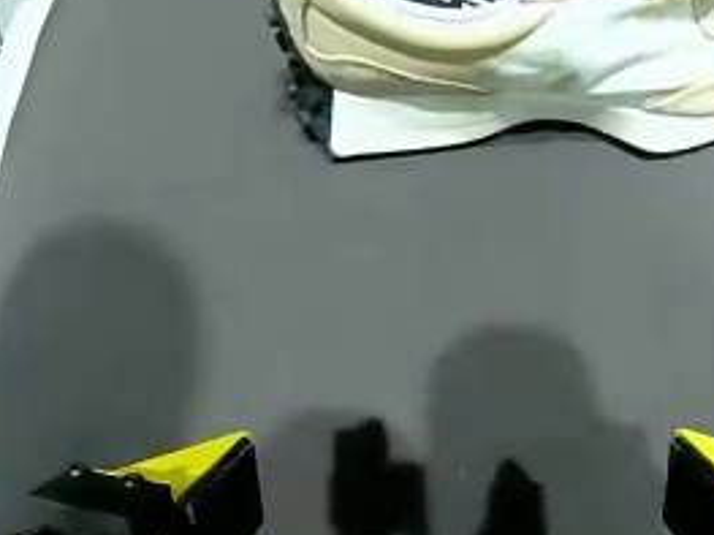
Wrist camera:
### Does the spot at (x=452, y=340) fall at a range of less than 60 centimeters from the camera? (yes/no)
Yes

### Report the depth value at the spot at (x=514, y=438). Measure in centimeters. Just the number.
22.7

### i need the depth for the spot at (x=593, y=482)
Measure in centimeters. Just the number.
21.7

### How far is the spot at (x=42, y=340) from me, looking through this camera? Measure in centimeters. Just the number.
26.2

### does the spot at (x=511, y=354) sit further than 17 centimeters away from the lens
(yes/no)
Yes

